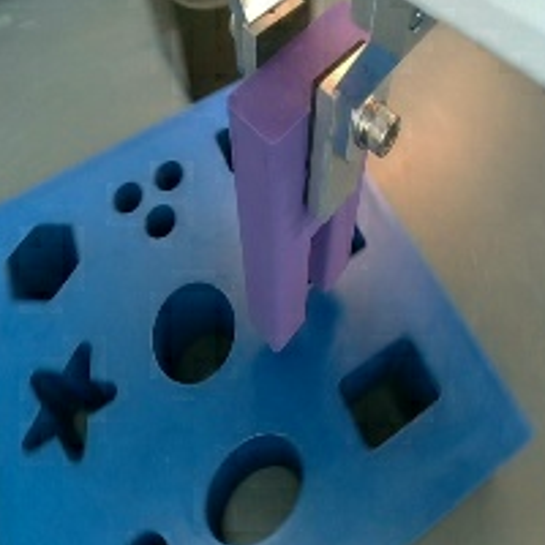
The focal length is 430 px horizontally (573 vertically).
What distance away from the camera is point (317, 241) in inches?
7.63

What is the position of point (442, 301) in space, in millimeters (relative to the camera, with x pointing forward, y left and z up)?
(223, -89, -11)

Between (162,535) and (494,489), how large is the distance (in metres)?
0.175

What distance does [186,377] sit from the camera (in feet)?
0.869

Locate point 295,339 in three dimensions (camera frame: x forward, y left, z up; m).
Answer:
(0.218, -0.012, -0.025)

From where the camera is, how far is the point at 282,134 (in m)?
0.120

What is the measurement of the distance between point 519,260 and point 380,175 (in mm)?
104

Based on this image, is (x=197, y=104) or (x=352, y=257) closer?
(x=352, y=257)

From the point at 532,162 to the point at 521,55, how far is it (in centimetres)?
30.5

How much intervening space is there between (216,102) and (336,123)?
18.9 cm

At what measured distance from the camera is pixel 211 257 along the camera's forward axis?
240mm

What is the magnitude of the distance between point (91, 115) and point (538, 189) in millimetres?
358

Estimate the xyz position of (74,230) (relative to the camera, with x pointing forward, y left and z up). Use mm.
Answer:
(251, 117, 19)

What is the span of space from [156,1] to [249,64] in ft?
0.976

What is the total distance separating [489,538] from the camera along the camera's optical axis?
0.224 metres

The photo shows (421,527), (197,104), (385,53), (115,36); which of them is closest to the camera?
(385,53)

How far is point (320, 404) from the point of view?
0.671 feet

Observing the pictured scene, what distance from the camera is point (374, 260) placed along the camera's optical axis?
0.768 feet

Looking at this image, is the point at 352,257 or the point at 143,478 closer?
the point at 143,478

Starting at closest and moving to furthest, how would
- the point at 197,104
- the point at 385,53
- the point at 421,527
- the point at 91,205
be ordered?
the point at 385,53, the point at 421,527, the point at 91,205, the point at 197,104

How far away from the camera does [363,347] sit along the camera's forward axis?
215mm

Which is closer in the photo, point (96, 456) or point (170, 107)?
point (96, 456)

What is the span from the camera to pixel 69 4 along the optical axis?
426 millimetres
